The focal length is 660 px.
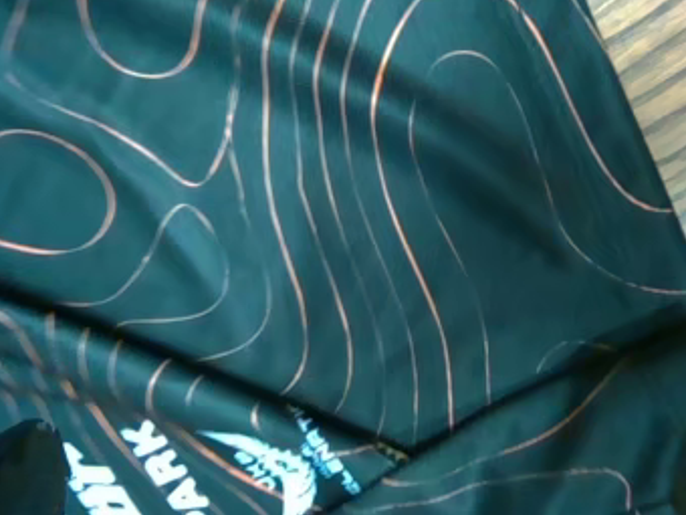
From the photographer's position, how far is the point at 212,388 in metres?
0.212

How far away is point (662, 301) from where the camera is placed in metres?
0.174

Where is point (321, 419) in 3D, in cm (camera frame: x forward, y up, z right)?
(21.2, -5.1, -0.6)

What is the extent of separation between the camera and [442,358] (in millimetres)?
197

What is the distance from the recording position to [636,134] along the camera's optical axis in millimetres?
170

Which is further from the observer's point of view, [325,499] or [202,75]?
[325,499]

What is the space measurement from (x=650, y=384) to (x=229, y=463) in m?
0.133

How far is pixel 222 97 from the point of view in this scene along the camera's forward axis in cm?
19.0

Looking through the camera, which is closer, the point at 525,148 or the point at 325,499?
the point at 525,148

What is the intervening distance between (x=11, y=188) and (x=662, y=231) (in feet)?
0.646

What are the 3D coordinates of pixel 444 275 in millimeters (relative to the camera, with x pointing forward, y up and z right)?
(190, -5, 30)

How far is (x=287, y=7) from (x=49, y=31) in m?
0.074

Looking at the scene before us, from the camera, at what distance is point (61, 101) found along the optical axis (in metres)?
0.201

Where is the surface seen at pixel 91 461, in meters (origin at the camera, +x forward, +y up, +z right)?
(0.234, -0.070, -0.087)

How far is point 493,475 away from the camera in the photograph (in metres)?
0.196

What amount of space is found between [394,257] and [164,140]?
7.8cm

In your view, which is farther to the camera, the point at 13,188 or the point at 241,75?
the point at 13,188

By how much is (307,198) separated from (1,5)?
0.110 m

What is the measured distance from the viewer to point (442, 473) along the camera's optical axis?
20.0cm

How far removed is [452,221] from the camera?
0.185m

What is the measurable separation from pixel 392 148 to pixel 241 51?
0.169 feet
